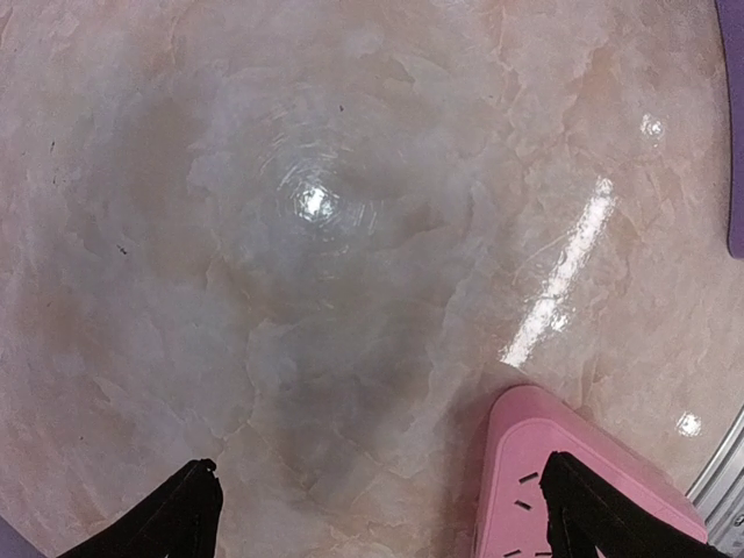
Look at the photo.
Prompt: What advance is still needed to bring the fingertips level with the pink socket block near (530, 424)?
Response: 34 millimeters.

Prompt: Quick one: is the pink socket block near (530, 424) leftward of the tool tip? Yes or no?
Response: No.

